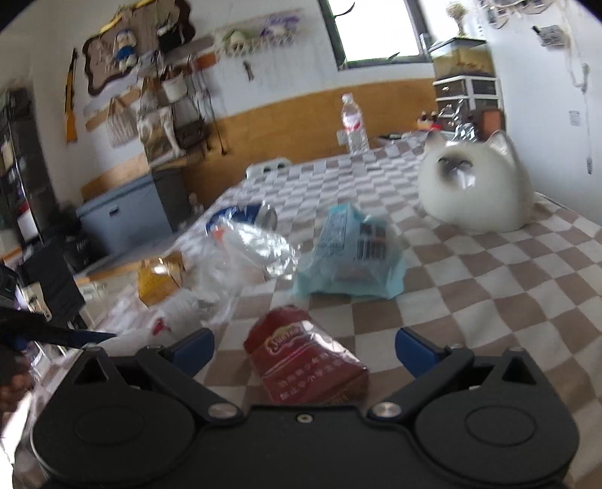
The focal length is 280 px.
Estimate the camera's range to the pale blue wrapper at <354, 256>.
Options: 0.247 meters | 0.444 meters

0.247 meters

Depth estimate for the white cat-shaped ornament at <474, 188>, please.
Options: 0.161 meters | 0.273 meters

0.273 meters

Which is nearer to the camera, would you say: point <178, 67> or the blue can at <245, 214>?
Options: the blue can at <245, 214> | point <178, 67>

the blue can at <245, 214>

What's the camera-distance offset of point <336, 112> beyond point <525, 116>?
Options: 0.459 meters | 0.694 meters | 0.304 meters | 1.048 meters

0.694 meters

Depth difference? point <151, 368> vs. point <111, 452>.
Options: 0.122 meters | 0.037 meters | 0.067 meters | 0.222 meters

0.037 meters

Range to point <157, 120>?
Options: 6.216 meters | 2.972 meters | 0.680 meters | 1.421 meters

1.421 meters

